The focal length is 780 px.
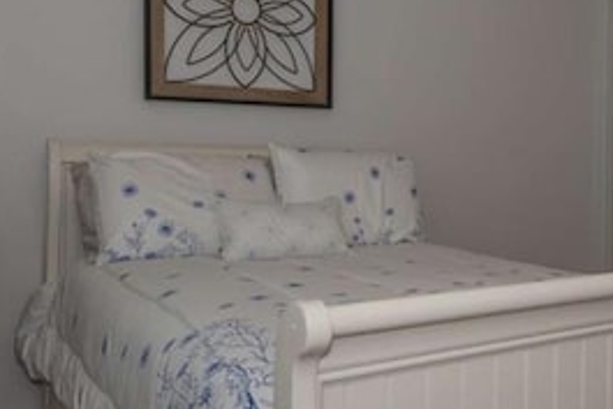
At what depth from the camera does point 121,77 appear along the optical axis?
308 cm

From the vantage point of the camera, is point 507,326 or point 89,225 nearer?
point 507,326

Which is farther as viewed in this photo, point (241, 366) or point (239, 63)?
point (239, 63)

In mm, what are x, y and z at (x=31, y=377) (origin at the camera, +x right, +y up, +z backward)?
(-916, -595, -2986)

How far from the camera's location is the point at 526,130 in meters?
3.94

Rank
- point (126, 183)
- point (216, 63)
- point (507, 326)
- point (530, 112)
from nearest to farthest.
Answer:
point (507, 326)
point (126, 183)
point (216, 63)
point (530, 112)

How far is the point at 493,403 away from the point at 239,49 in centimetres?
223

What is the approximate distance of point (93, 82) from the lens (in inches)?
120

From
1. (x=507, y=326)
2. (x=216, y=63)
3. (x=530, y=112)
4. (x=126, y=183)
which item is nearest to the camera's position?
(x=507, y=326)

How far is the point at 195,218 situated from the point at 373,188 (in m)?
0.71

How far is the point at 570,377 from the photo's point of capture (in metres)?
1.37

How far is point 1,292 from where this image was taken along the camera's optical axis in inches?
117

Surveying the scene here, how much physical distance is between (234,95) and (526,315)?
213 cm

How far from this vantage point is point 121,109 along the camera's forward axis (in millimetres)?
3087

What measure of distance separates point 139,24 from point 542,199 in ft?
7.06

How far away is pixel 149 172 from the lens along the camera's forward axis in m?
2.75

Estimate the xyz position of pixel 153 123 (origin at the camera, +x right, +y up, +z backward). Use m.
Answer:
(-0.55, 0.31, -3.14)

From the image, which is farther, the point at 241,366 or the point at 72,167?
the point at 72,167

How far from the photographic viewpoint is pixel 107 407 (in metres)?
1.98

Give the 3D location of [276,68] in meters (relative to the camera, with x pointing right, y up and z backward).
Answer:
(-0.11, 0.56, -3.31)

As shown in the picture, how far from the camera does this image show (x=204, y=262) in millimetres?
2494

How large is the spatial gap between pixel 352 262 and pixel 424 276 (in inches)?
14.0

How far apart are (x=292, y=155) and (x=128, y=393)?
1368 mm
